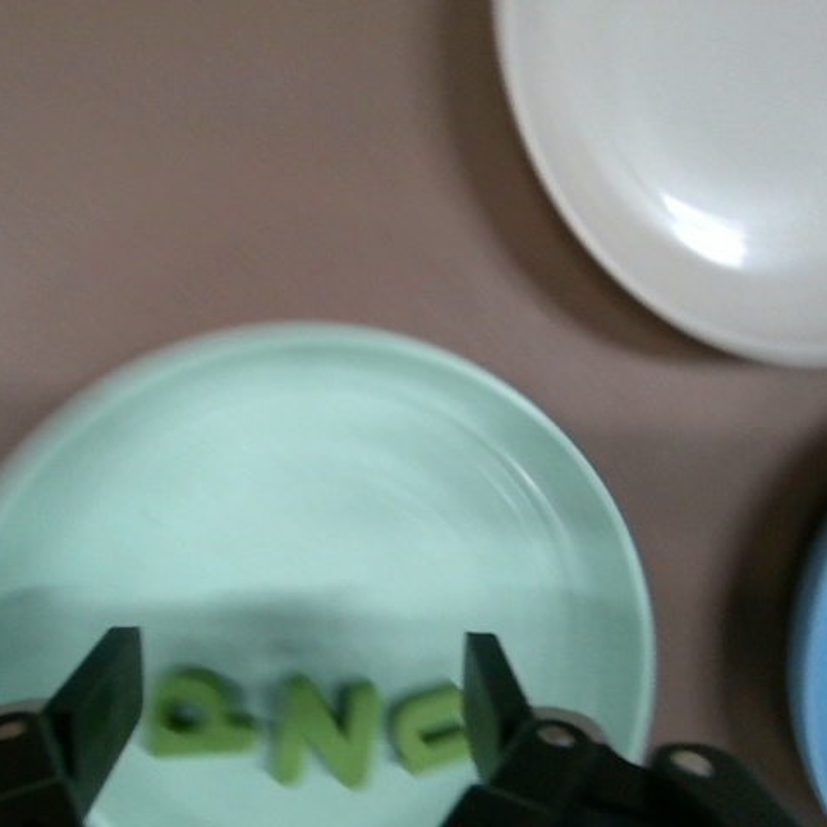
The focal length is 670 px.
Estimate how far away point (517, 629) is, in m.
0.203
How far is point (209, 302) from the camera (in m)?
0.192
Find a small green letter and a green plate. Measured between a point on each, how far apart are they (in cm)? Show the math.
Small green letter: pixel (429, 733), depth ≈ 20.0 cm
Green plate: pixel (314, 500), depth ≈ 19.5 cm
Difference across the image ≈ 7.9 cm
Depth difference = 20.0 − 19.5 = 0.5 cm
Straight-line distance = √(difference across the image² + depth difference²) = √(7.9² + 0.5²) = 7.9 cm
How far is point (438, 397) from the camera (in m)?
0.188
